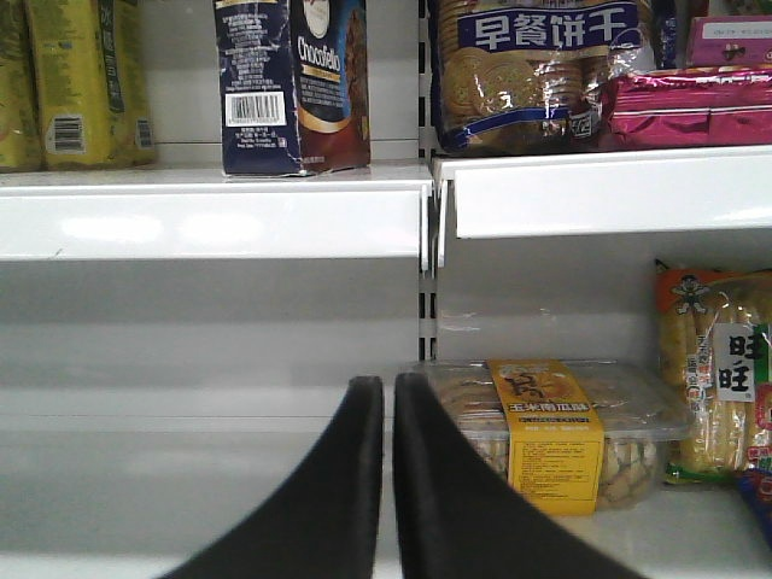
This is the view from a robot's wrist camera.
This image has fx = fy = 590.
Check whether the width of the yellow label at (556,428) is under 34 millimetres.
No
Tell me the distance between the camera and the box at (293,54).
About 282 millimetres
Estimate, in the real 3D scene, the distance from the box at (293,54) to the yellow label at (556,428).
About 338 millimetres
